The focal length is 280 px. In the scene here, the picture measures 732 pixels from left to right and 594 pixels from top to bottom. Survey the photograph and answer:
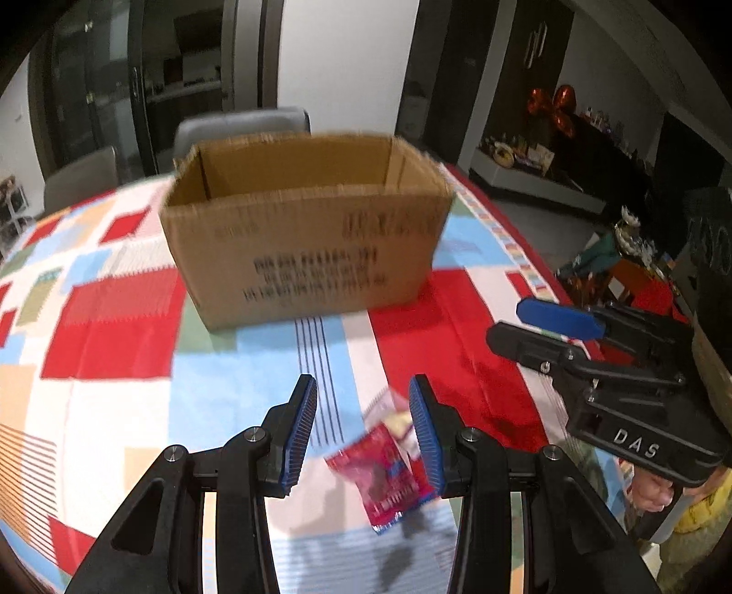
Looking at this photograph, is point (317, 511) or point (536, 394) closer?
point (317, 511)

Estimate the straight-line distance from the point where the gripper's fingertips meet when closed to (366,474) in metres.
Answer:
0.111

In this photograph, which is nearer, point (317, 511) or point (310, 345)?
point (317, 511)

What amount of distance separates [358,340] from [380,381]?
0.163ft

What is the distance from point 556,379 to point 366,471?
155 millimetres

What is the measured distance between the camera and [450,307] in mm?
333

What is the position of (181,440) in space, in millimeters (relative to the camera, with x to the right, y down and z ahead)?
(-163, 117, 195)

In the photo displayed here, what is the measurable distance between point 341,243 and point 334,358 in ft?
0.374

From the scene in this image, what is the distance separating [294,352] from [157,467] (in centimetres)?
21.8

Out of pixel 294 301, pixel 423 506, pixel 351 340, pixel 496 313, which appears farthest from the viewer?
pixel 496 313

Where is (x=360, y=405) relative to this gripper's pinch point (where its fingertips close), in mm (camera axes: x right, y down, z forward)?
(-1, 51, 115)

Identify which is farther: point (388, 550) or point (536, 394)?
point (536, 394)

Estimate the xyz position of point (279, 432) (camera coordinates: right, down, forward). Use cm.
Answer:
(-2.5, 3.7, 7.7)

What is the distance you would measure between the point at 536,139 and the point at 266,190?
2.861m

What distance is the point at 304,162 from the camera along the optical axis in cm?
28.8

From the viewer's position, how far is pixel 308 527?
0.171 meters

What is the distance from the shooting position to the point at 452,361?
28.5 cm

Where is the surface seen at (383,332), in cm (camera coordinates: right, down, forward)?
(2.2, 2.3, 29.8)

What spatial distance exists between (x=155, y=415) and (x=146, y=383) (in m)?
0.038

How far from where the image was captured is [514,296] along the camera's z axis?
0.364 metres

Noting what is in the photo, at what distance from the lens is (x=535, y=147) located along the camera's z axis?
1.952 meters

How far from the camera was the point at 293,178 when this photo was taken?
30.1cm

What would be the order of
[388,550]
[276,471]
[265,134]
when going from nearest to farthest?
[276,471] < [388,550] < [265,134]

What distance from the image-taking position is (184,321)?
273 mm

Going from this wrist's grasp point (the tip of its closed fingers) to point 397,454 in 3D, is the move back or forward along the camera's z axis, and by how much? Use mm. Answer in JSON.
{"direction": "forward", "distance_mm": 70}

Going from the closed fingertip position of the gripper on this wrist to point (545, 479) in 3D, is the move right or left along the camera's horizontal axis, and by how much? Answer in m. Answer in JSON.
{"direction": "right", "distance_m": 0.049}

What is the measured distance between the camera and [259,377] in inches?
9.78
